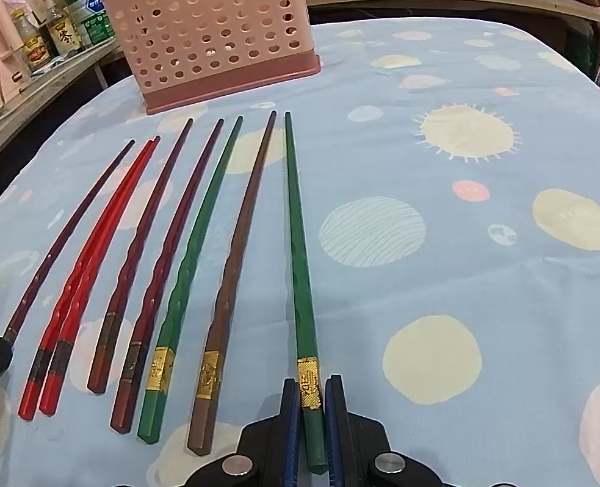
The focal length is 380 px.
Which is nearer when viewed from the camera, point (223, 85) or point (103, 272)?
point (103, 272)

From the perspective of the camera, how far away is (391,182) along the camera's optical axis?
0.20m

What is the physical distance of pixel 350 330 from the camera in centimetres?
14.0

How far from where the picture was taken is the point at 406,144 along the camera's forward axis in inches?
8.62

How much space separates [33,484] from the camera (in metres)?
0.11

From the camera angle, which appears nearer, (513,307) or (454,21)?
(513,307)

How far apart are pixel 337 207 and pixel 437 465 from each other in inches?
5.08

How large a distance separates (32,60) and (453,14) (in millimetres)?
1077

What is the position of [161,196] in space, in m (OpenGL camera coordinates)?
(-0.090, 0.032, -0.236)

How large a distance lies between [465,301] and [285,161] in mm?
140

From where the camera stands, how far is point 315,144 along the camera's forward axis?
23.7 cm

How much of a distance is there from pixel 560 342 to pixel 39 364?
24.3 cm

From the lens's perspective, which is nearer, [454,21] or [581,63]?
[454,21]

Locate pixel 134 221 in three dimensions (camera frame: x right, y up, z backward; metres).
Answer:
(-0.105, 0.017, -0.226)

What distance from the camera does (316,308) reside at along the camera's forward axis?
15.0cm

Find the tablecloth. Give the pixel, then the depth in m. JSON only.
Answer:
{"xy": [556, 254], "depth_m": 0.141}

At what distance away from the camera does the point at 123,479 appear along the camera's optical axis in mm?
113

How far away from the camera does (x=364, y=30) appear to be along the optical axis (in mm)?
441
